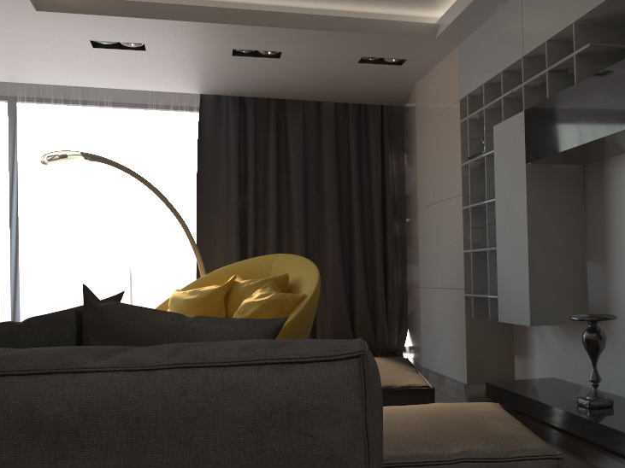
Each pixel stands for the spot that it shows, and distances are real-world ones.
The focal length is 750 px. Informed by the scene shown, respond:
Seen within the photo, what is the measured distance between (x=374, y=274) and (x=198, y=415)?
6162mm

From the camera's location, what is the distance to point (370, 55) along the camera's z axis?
19.1 feet

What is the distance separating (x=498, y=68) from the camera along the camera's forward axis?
4751mm

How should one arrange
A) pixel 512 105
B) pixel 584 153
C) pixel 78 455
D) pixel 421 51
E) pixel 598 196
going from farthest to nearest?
pixel 421 51
pixel 512 105
pixel 598 196
pixel 584 153
pixel 78 455

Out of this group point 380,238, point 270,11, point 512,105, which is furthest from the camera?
point 380,238

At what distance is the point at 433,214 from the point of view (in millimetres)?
6160

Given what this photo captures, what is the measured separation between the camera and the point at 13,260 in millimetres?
7105

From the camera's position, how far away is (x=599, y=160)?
4.20 meters

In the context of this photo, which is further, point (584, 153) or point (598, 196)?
point (598, 196)

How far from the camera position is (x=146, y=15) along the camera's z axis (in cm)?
508

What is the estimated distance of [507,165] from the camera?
4604 mm

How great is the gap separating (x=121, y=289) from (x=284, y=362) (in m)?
6.08

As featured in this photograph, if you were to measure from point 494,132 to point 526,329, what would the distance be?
1449 mm

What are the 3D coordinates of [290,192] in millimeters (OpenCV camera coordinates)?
(-204, -399, 7384)

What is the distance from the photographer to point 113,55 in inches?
232

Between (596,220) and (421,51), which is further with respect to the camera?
(421,51)

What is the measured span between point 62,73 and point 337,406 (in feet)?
18.5

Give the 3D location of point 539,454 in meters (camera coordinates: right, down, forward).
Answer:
(0.55, 0.54, 1.75)

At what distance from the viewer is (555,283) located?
14.2 ft

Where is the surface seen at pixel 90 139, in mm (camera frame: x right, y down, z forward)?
(-2013, -863, 7325)

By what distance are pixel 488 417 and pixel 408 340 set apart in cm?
562

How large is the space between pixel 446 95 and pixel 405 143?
5.84 feet
